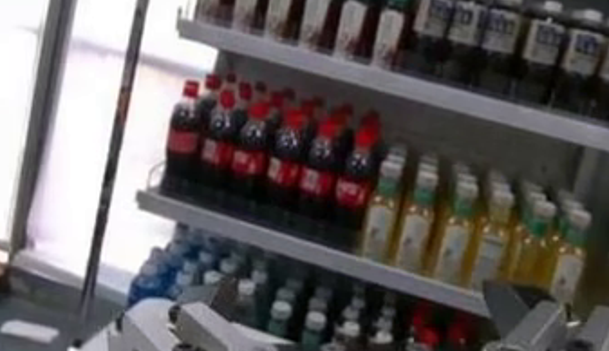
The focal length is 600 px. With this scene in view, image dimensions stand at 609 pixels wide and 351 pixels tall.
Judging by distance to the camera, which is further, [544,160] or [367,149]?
[544,160]

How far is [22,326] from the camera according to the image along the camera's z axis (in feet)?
6.181

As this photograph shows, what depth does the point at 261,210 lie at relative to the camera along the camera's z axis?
1.187m

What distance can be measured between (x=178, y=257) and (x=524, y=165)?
81.8 centimetres

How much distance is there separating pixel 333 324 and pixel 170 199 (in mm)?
420

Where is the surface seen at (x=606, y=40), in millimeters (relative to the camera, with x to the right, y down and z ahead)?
(555, -247, 1059)

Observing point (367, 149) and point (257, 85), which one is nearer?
point (367, 149)

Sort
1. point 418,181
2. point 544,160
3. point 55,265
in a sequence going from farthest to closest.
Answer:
point 55,265
point 544,160
point 418,181

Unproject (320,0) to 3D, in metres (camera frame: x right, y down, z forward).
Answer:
(0.032, -0.336, 1.133)

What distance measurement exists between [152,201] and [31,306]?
1.065 meters

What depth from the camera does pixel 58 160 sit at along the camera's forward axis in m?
1.950

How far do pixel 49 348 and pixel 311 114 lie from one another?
113.7 centimetres

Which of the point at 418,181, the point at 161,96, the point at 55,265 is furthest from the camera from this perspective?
the point at 55,265

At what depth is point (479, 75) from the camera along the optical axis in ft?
3.657

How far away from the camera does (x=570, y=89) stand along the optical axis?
1.087 meters

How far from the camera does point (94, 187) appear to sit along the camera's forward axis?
1.929 meters

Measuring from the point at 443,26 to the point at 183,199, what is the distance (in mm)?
607

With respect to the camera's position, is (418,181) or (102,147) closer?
(418,181)

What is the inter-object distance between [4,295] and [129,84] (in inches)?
50.54

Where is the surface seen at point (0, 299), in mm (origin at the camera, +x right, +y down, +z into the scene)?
(-993, 403, 2003)

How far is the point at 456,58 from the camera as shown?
1111mm

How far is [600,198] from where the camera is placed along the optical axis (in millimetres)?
1107

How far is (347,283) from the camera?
135.3 cm
